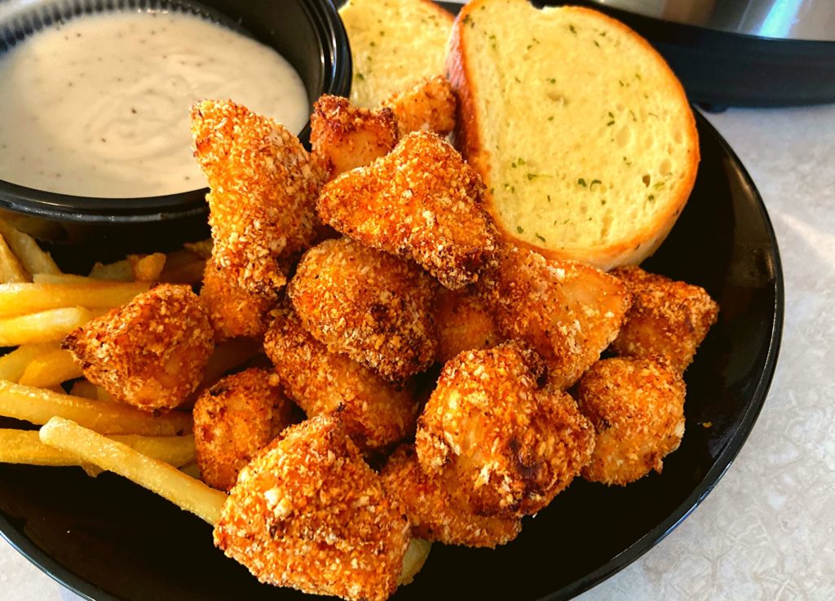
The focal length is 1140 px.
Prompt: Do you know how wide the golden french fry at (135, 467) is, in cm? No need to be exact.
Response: about 1 cm

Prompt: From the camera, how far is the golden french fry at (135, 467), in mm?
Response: about 368 mm

